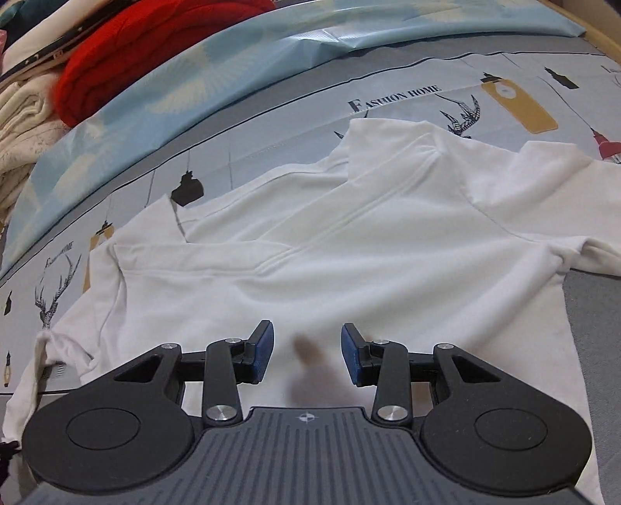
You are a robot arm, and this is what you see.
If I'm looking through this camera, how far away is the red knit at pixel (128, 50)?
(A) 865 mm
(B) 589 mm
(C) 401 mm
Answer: C
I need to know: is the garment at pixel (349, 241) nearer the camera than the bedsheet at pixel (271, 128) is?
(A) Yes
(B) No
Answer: A
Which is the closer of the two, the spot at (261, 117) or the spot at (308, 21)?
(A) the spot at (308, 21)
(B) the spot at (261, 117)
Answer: B
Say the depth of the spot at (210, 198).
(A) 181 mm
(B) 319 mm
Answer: B
